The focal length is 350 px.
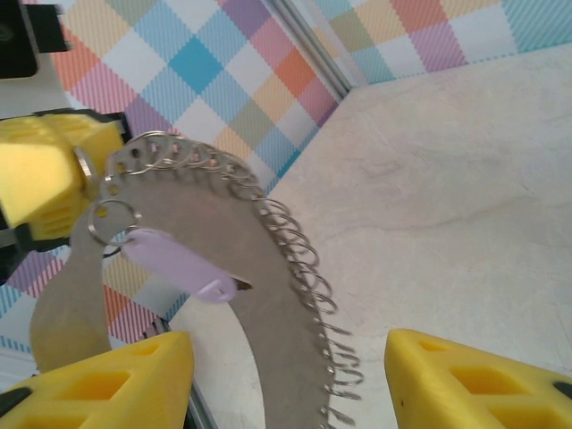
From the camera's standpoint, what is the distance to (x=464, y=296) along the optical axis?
0.359 m

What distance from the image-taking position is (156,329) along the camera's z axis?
2.523ft

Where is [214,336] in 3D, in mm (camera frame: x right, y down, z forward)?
(-115, 209, 605)

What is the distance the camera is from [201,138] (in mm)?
779

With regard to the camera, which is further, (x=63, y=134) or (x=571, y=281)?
(x=571, y=281)

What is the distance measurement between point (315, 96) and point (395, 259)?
0.586 meters

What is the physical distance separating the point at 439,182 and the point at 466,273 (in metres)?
0.153

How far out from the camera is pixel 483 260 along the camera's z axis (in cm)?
36.9

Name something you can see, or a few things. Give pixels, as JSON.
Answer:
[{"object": "small wire ring", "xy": [112, 219]}, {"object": "keyring", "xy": [166, 258]}]

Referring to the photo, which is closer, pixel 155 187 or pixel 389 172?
pixel 155 187

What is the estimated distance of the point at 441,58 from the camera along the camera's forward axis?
0.658 metres

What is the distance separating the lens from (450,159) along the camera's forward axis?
1.622 feet

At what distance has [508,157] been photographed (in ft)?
1.409

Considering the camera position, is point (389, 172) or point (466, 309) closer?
point (466, 309)

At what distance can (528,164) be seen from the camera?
405mm

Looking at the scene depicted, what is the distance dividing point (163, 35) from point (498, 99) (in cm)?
62.2

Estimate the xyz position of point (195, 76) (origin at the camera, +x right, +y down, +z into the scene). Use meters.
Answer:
(-0.185, -0.299, 0.749)

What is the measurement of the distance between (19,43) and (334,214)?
0.483 metres
